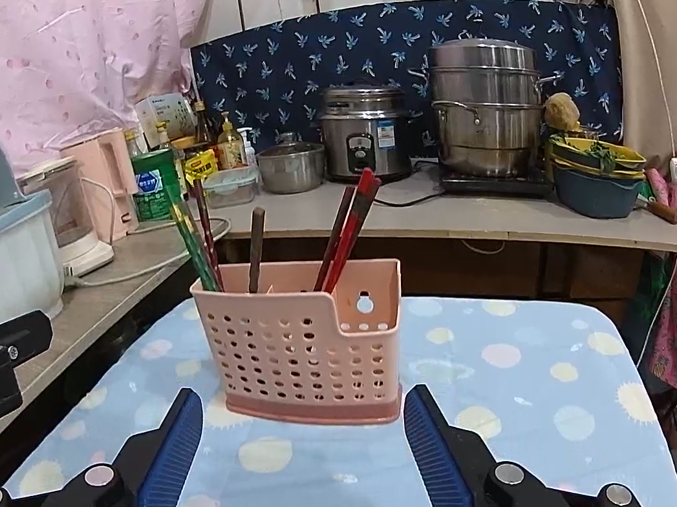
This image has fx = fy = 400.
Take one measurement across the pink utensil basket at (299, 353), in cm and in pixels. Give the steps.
Physical size ≈ 15.8 cm
Opposite edges: (295, 262), (300, 422)
Size in pixels = √((300 − 295)² + (422 − 262)²) = 160 px
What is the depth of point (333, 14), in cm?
102.1
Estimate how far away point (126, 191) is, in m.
0.789
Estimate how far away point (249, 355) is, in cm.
37.1
